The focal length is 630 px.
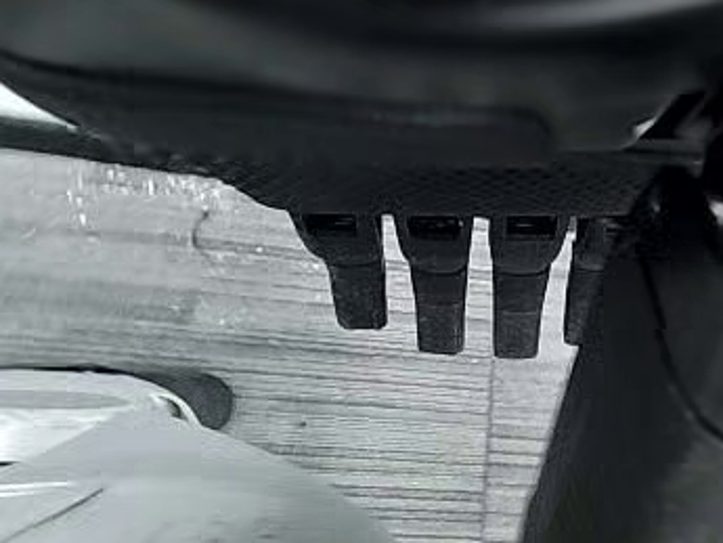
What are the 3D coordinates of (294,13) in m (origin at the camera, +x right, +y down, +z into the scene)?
(-0.005, -0.019, 0.052)

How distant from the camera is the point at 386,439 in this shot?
1.906 ft

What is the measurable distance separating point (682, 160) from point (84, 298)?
2.036ft

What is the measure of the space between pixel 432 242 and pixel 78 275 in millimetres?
560

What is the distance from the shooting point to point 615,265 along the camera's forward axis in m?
0.06

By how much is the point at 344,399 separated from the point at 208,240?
0.19 metres

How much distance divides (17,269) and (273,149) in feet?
2.06

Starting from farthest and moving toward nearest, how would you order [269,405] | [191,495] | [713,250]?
[269,405]
[191,495]
[713,250]

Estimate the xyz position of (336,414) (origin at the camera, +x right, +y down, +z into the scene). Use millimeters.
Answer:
(-22, 130, 588)

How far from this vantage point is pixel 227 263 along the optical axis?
0.62 metres

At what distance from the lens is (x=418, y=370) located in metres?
0.60

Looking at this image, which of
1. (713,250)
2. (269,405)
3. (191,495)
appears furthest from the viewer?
(269,405)

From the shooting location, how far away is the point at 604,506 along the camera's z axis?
0.06 m

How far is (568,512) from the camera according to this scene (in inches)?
2.50

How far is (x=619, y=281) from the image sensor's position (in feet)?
0.18

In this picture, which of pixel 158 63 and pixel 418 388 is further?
pixel 418 388

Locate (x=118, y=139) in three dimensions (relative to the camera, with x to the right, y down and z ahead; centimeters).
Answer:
(-2.3, -1.3, 7.2)

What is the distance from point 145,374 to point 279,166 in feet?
1.81

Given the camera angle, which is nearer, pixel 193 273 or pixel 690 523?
pixel 690 523

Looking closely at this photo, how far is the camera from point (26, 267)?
0.63m

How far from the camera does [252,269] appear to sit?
623 millimetres

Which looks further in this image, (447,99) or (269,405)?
(269,405)

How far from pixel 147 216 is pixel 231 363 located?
15.5cm
